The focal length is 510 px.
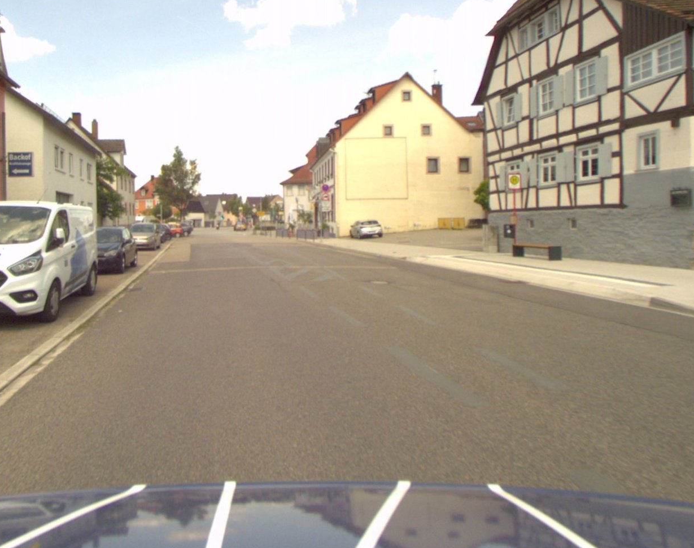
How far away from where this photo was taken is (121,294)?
37.9 ft

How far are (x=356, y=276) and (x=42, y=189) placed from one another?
1794 centimetres

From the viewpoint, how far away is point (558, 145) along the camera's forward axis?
19.1m

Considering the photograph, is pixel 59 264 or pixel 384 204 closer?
pixel 59 264

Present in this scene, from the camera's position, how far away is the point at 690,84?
46.8 ft

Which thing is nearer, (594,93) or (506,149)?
(594,93)

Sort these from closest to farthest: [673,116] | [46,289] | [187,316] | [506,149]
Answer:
[46,289], [187,316], [673,116], [506,149]

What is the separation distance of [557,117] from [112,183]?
40527 millimetres

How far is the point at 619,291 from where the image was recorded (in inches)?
461

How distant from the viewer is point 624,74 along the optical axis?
635 inches

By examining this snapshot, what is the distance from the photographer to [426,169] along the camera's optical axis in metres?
45.6

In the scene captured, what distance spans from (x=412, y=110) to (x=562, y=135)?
91.5 feet

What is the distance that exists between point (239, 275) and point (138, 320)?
6.52m

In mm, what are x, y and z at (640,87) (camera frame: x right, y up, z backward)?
(7659, 5148, -15718)

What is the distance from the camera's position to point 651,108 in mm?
15370

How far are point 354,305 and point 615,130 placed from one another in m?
11.0

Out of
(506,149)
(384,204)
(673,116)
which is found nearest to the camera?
(673,116)

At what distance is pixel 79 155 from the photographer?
30687mm

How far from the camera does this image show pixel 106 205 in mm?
39539

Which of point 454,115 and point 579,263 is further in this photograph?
point 454,115

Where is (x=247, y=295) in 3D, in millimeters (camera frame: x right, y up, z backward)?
(-2252, -466, -11069)

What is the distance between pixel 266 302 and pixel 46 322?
415 centimetres

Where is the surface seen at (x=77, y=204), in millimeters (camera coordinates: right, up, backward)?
(-17435, 4429, -30032)
